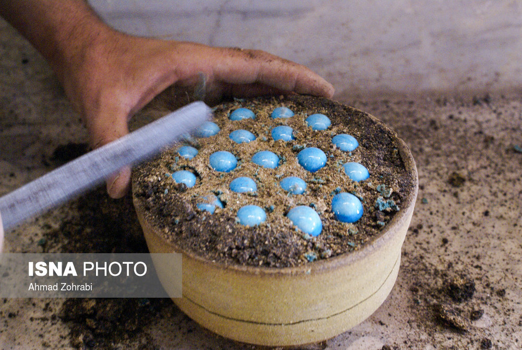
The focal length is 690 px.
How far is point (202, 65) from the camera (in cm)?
51.6
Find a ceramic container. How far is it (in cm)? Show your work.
Location: (291, 288)
Opposite edges: (178, 304), (399, 264)
Size in the image = sqrt((399 - 178)**2 + (304 - 264)**2) = 225 px
Actual size ~ 13.6 cm
Distance from the camera = focal length * actual size / size in the image = 690 * 13.6 / 225 = 41.7 cm
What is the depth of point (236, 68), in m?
0.522
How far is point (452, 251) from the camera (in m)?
0.545
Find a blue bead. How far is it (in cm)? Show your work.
Location: (306, 219)
Opposite edges: (290, 209), (321, 230)
Size in the image = sqrt((321 - 290)**2 + (230 - 209)**2) = 37 px
Actual size ~ 2.3 cm
Distance from the camera = focal length * actual size / size in the image = 690 * 2.3 / 37 = 42.9 cm
